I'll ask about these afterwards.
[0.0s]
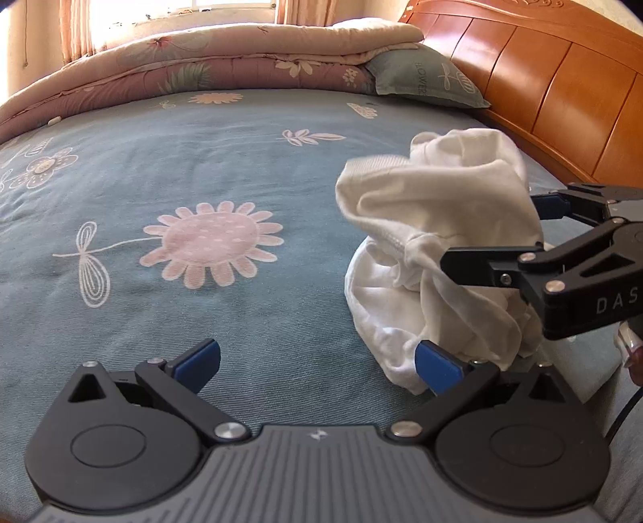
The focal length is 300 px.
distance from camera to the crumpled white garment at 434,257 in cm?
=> ~14.0 cm
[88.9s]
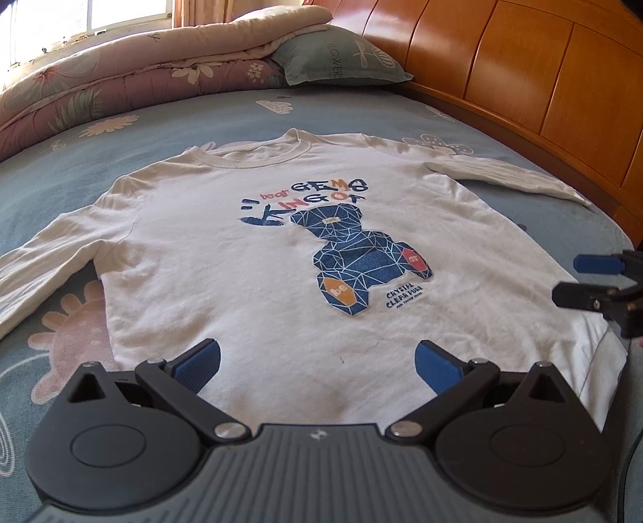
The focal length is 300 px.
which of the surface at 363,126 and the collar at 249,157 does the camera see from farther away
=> the surface at 363,126
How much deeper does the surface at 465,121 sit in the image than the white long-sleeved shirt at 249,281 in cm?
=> ~51.7 cm
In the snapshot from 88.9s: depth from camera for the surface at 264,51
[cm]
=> ~74.2 cm
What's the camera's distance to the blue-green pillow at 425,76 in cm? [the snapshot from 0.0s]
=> ~76.7 cm
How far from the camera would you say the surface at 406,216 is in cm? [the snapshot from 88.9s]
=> ~29.9 cm
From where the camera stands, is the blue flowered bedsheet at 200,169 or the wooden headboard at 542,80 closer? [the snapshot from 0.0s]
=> the blue flowered bedsheet
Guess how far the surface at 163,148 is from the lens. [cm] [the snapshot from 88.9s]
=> ~39.3 cm
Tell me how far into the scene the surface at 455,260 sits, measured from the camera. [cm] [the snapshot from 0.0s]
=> ~12.6 cm
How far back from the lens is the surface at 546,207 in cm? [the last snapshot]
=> ~38.1 cm
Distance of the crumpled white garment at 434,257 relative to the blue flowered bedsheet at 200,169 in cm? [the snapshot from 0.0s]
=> ~36.0 cm
